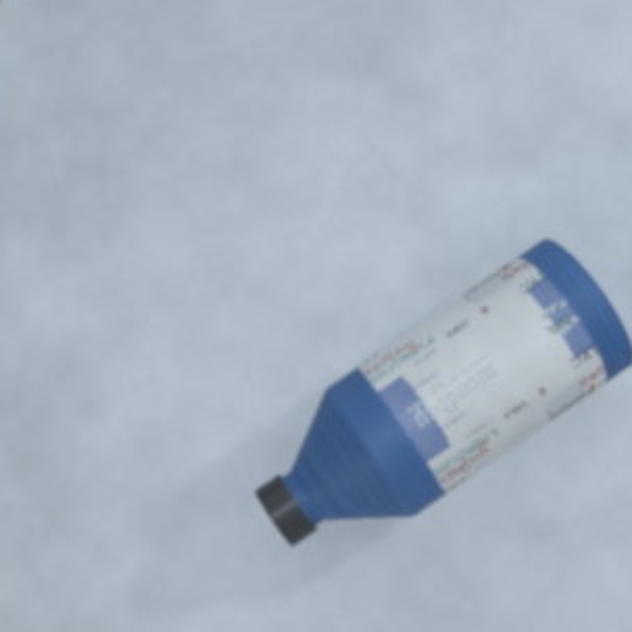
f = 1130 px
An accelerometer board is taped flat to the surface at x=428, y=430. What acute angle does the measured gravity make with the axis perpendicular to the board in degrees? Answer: 18°
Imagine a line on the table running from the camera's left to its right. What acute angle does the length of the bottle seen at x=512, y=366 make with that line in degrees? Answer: 34°
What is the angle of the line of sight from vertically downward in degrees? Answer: 14°
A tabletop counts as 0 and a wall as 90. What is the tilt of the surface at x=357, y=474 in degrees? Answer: 36°
